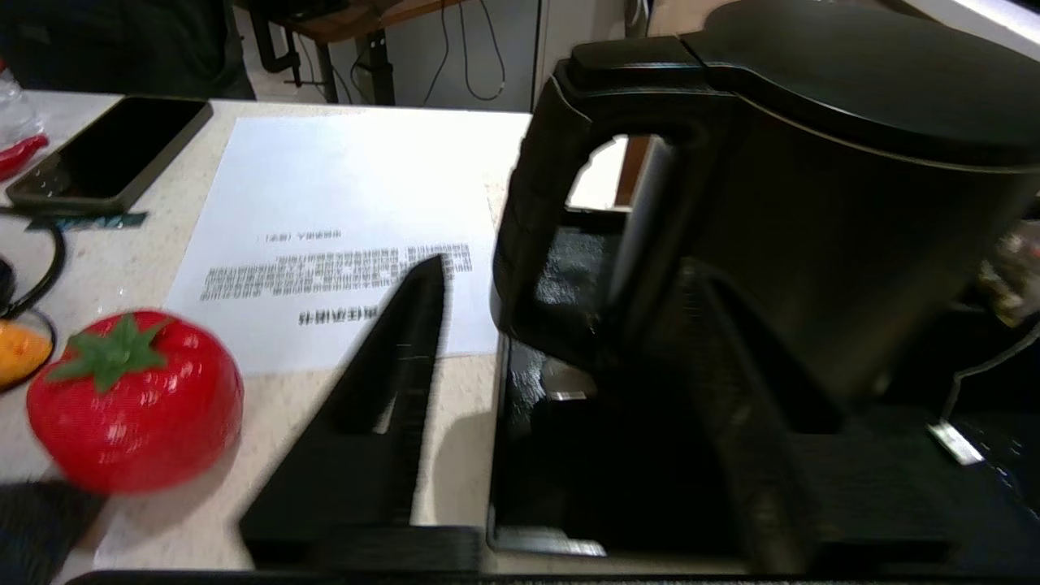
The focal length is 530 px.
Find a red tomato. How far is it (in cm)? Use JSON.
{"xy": [134, 398], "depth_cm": 20.3}
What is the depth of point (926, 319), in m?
0.194
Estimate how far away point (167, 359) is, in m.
0.216
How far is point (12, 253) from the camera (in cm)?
32.6
